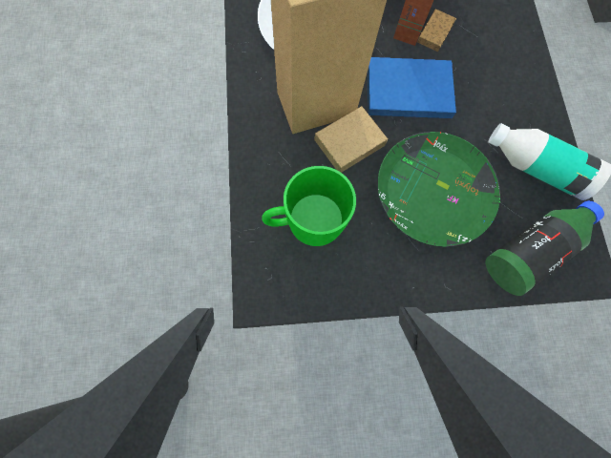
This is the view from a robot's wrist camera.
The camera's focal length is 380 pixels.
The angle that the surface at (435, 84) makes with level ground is 0°.
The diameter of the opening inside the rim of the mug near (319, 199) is 8.1 cm.
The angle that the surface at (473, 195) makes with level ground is 0°.
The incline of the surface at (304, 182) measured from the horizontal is 87°.
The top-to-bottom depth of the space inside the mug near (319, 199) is 7.9 cm.
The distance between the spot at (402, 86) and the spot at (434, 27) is 13.1 cm.
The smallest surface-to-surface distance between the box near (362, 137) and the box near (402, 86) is 0.9 cm.
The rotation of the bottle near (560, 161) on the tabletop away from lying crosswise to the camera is 30°.
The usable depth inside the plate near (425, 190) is 1.8 cm.
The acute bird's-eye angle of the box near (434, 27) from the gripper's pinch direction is 61°.
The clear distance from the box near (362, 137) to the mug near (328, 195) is 3.8 cm.
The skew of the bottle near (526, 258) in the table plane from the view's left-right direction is 34°.
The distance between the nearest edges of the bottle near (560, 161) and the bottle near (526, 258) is 0.8 cm.
